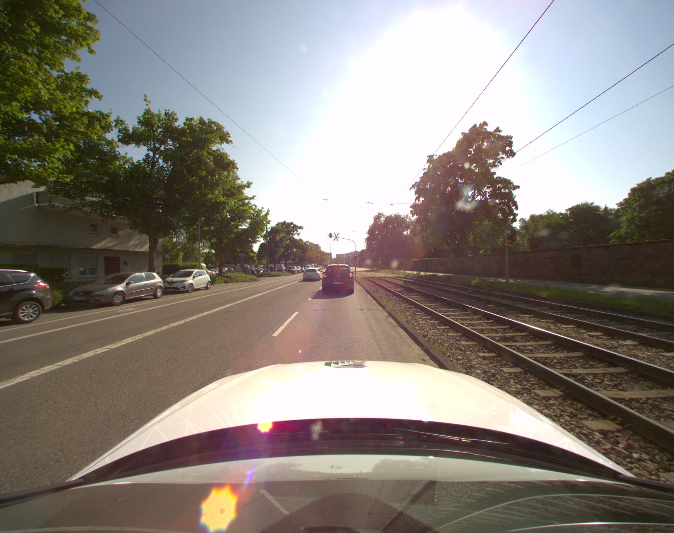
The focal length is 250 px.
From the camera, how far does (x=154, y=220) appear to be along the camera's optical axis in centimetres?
1593

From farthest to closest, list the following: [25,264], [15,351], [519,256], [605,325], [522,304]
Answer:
[519,256]
[25,264]
[522,304]
[605,325]
[15,351]

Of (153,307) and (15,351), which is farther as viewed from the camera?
(153,307)

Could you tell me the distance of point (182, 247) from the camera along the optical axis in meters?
33.4

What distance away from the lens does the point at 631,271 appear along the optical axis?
40.4ft

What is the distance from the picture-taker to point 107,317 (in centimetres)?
838

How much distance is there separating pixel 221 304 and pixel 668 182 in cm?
6762

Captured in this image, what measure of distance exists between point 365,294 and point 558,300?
8.10 metres

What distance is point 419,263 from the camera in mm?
46637

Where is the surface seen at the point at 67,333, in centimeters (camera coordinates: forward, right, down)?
(612, -664, 164)

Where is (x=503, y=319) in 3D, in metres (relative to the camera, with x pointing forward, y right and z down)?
(6.77, 4.34, 1.43)

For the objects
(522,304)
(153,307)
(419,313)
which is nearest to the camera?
(419,313)

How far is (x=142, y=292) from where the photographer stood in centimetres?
1294

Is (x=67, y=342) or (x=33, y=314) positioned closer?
(x=67, y=342)

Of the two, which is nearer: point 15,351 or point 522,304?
point 15,351

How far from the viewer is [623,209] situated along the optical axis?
1834 inches

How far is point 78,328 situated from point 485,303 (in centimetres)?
1333

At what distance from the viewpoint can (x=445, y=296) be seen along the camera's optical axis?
40.4 feet

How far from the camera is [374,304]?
399 inches

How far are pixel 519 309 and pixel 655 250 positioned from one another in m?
9.10

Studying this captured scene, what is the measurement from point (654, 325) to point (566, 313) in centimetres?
193

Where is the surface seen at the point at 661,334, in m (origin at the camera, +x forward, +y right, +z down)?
(5.48, 6.94, 1.49)

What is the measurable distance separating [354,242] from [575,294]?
2920 centimetres
